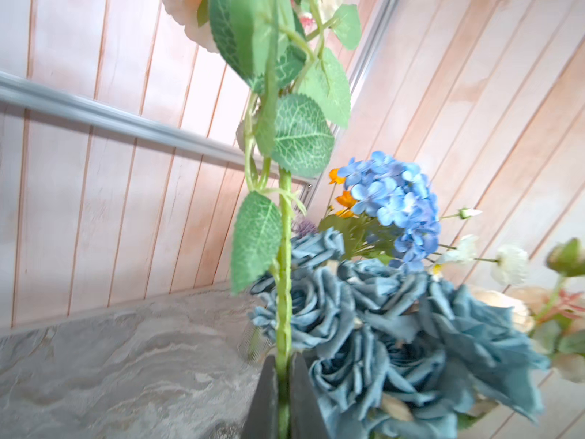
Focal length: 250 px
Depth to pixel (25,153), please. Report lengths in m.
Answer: 0.350 metres
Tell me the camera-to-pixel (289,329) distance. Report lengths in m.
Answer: 0.089 metres
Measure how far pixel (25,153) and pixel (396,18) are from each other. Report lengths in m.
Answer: 0.928 metres
